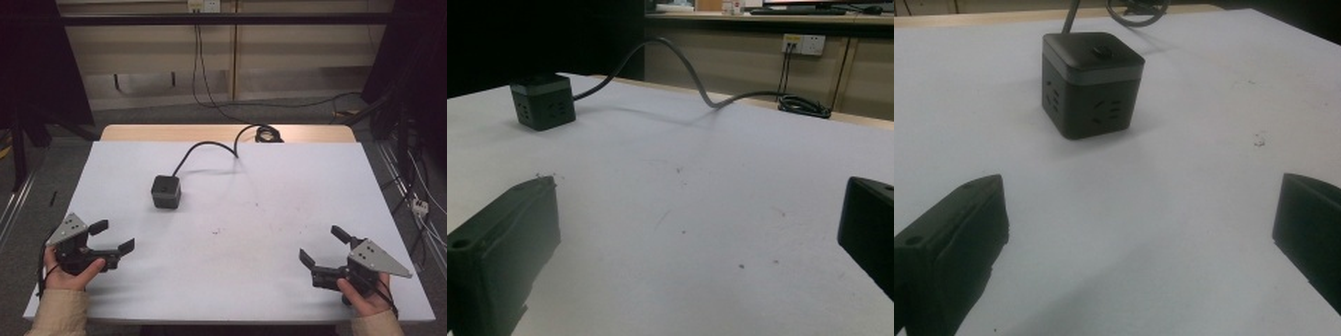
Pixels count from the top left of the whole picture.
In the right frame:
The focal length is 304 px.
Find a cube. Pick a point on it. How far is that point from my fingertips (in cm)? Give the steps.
Where the fingertips would meet: at (1136, 188), depth ~ 11.4 cm
Cube: at (1091, 83), depth ~ 19.9 cm
Forward = object depth - fingertip depth = 19.9 - 11.4 = 8.5 cm
Right of the fingertips ~ -2.2 cm
Down from the fingertips ~ -6.3 cm
Straight-line distance = sqrt(forward**2 + right**2 + down**2) = sqrt(8.5**2 + (-2.2)**2 + (-6.3)**2) = 10.8 cm
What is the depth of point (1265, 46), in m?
0.47
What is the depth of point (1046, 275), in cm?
14.8
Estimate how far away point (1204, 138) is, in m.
0.26
